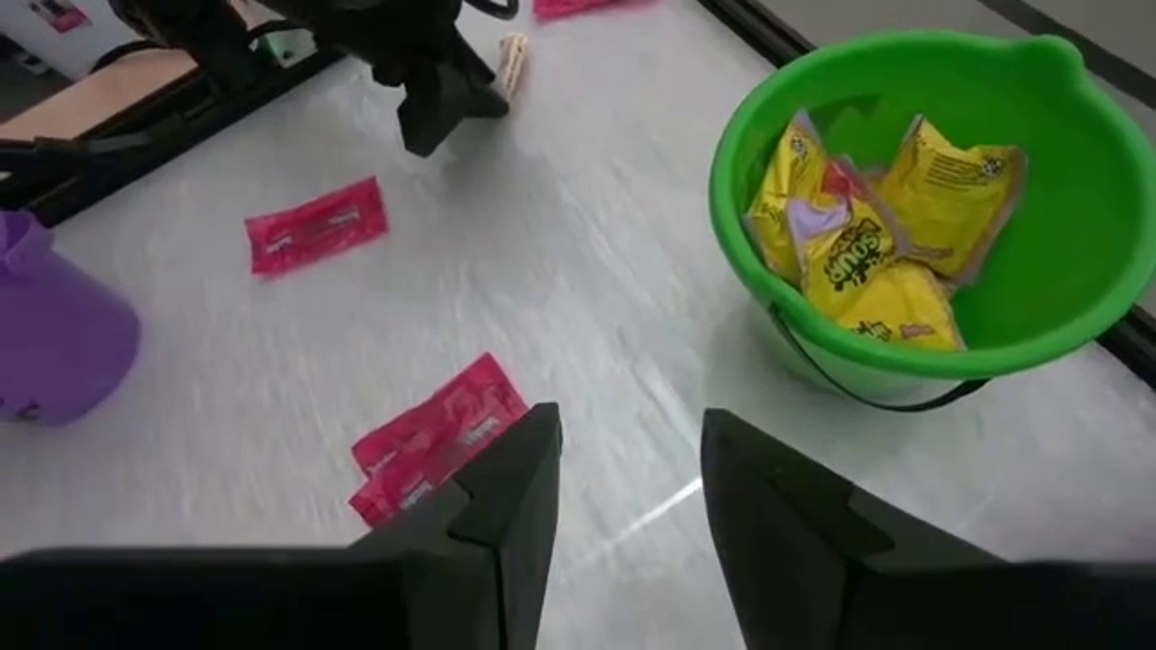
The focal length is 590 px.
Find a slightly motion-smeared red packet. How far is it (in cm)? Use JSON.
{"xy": [410, 452], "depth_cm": 36.7}
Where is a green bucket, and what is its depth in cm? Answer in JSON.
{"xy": [1005, 91], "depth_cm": 26.3}
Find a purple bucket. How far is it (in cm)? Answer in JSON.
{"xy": [69, 325], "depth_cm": 39.4}
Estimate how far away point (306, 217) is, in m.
0.470
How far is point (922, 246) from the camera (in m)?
0.314
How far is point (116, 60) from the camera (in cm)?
60.6
